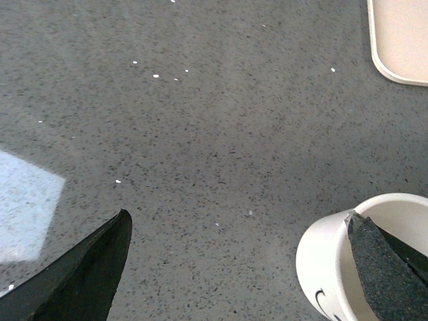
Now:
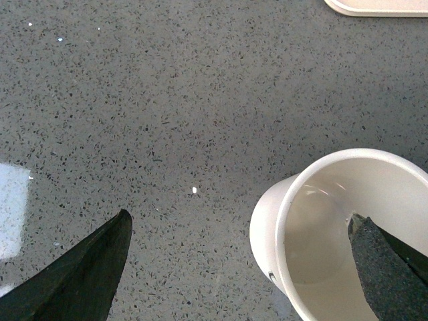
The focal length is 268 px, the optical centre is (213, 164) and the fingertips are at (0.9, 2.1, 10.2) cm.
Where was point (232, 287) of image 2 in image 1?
[275, 305]
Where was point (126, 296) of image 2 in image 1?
[182, 295]
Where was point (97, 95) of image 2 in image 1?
[179, 123]
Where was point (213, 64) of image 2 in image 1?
[276, 109]
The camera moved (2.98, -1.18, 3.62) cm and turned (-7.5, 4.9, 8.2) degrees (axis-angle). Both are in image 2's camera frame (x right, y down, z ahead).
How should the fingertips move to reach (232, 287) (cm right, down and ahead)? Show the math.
In image 1: (275, 305)
Lens distortion: small
Without the rotation = (275, 305) rotated by (7.5, -4.9, -8.2) degrees = (264, 253)
Disparity in y = 253 − 287 = -34 px
Pixels from centre = 253 − 164 = 89 px
Depth = (focal length × move down − pixels from centre × move ahead) / disparity = (268 × (-1.18) − 89 × 3.62) / (-34) = (-316.24 − 322.18) / (-34) = -638.42 / (-34) = 18.8 cm
Right of the camera = (x − centre x) × depth / focal length = (232 − 213) × 18.8 / 268 = 1.3 cm
Down from the camera = (y − centre y) × depth / focal length = (287 − 164) × 18.8 / 268 = 8.6 cm
From the fingertips = (right, down, depth) − fingertips = (1.3, 8.6, 18.8) − (0.9, 2.1, 10.2) = (0.4, 6.5, 8.6) cm
Would closing now pinch that exact spot? no
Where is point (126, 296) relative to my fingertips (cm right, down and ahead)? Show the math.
In image 1: (182, 295)
Lens distortion: small
Without the rotation = (182, 295) rotated by (7.5, -4.9, -8.2) degrees = (177, 260)
Disparity in x = 177 − 126 = 51 px
Pixels from centre = 177 − 213 = -36 px
Depth = (focal length × move right − pixels from centre × move ahead) / disparity = (268 × 2.98 − (-36) × 3.62) / 51 = (798.64 − (-130.32)) / 51 = 928.96 / 51 = 18.2 cm
Right of the camera ≈ -6.0 cm
Down from the camera ≈ 9.1 cm
From the fingertips = (right, down, depth) − fingertips = (-6.0, 9.1, 18.2) − (0.9, 2.1, 10.2) = (-6.9, 7.0, 8.0) cm
Would closing now pinch that exact spot? no
